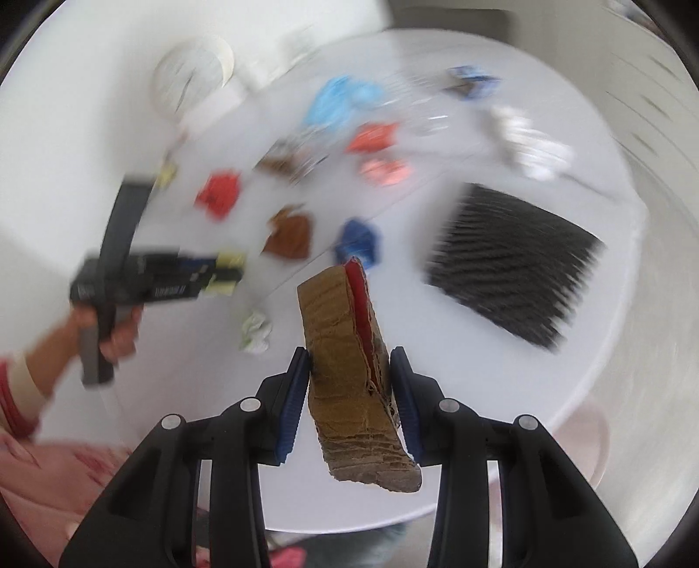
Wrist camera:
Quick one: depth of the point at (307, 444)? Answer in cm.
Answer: About 19.1 cm.
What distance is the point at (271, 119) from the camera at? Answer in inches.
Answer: About 17.8 in.
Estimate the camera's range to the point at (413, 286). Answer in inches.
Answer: About 8.5 in.
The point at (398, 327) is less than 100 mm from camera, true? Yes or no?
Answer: No.
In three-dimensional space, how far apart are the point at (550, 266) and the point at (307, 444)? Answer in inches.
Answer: About 9.1 in.
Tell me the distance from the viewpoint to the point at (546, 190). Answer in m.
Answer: About 0.202 m.
